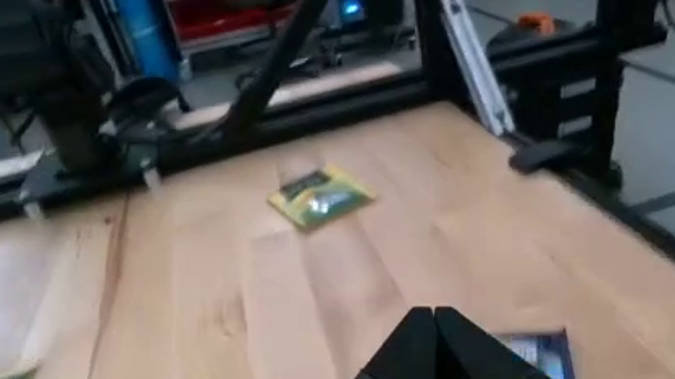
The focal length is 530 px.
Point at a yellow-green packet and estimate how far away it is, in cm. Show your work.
Pixel: (323, 195)
Endpoints: (283, 213), (355, 180)
Apparent span = √((355 − 283)² + (213 − 180)²) = 79 px
Actual span ≈ 6.5 cm
Distance = focal length × actual span / apparent span = 530 × 6.5 / 79 = 43.6 cm
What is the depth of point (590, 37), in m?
0.597
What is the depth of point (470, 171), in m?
0.425
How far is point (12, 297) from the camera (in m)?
0.373
